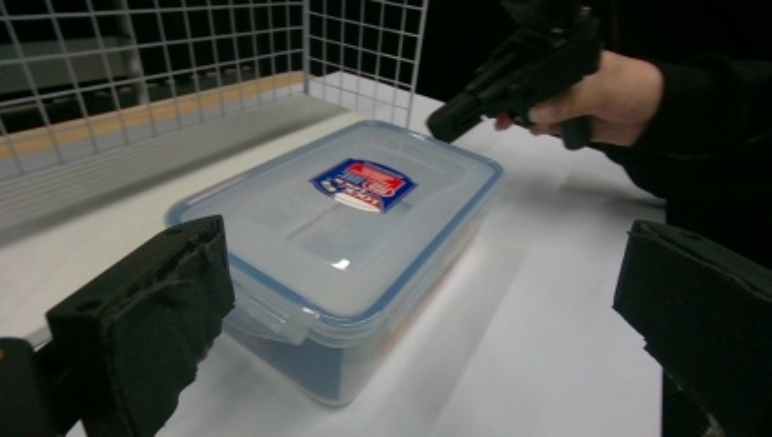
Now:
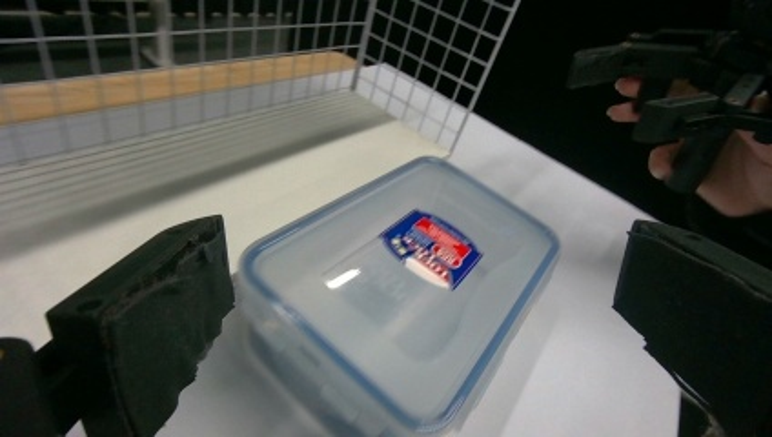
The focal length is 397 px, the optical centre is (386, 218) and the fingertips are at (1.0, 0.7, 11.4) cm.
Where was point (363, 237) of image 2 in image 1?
[293, 183]
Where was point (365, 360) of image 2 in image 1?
[285, 274]
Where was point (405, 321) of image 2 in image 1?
[331, 240]
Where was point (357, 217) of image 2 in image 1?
[290, 169]
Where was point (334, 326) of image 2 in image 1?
[258, 252]
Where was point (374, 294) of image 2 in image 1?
[300, 223]
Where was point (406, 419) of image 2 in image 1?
[327, 317]
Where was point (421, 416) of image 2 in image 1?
[344, 315]
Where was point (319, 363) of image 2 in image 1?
[242, 285]
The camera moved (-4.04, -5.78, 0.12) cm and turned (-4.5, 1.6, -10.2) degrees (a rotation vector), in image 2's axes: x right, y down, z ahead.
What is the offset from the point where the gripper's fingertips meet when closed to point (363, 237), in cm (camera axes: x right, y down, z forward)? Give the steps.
Match in image 1: (293, 183)
Lens distortion: small
Without the rotation = (293, 183) rotated by (4.5, -1.6, 10.2) degrees = (291, 134)
Disparity in y = 134 − 237 = -103 px
Pixels from centre = 134 − 218 = -84 px
Depth = (focal length × move down − pixels from centre × move ahead) ÷ disparity = (397 × (-5.78) − (-84) × 0.12) ÷ (-103) = (-2294.66 − (-10.08)) ÷ (-103) = -2284.58 ÷ (-103) = 22.2 cm
Right of the camera = (x − centre x) × depth ÷ focal length = (363 − 386) × 22.2 ÷ 397 = -1.3 cm
Down from the camera = (y − centre y) × depth ÷ focal length = (237 − 218) × 22.2 ÷ 397 = 1.1 cm
From the fingertips = (right, down, depth) − fingertips = (-1.3, 1.1, 22.2) − (1.0, 0.7, 11.4) = (-2.3, 0.4, 10.8) cm
Between the fingers? no
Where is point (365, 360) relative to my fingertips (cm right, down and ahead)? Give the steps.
Match in image 1: (285, 274)
Lens distortion: small
Without the rotation = (285, 274) rotated by (4.5, -1.6, 10.2) degrees = (268, 223)
Disparity in y = 223 − 360 = -137 px
Pixels from centre = 223 − 218 = 5 px
Depth = (focal length × move down − pixels from centre × move ahead) ÷ disparity = (397 × (-5.78) − 5 × 0.12) ÷ (-137) = (-2294.66 − 0.6) ÷ (-137) = -2295.26 ÷ (-137) = 16.8 cm
Right of the camera = (x − centre x) × depth ÷ focal length = (365 − 386) × 16.8 ÷ 397 = -0.9 cm
Down from the camera = (y − centre y) × depth ÷ focal length = (360 − 218) × 16.8 ÷ 397 = 6.0 cm
From the fingertips = (right, down, depth) − fingertips = (-0.9, 6.0, 16.8) − (1.0, 0.7, 11.4) = (-1.9, 5.3, 5.4) cm
Between the fingers? no
